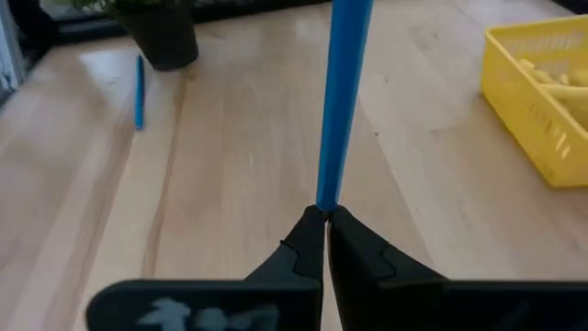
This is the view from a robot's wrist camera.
Q: What distance separates the spot at pixel column 397, row 116 from the spot at pixel column 227, row 180, in centimetres? Round it.
A: 17
Q: Depth of the spot at pixel column 196, row 57 from the viewer, in centimetres? Round it.
A: 39
Q: So how far away from us is the spot at pixel column 227, row 180 in this picture, in centimetres? Round it.
A: 25
Q: Given the spot at pixel column 279, row 51 and the spot at pixel column 582, row 228, return the one farther from the camera.
A: spot at pixel column 279, row 51
Q: How far from the camera would you say the spot at pixel column 397, row 116 is, in centimetres? Round it.
A: 28
Q: Would you say the spot at pixel column 542, row 129 is behind the spot at pixel column 163, row 138, depth-wise, from the camera's view? Reply YES or NO.
A: NO
Q: What's the distance between the spot at pixel column 542, row 129 and the spot at pixel column 582, row 228, in centimetres? Round it.
A: 7
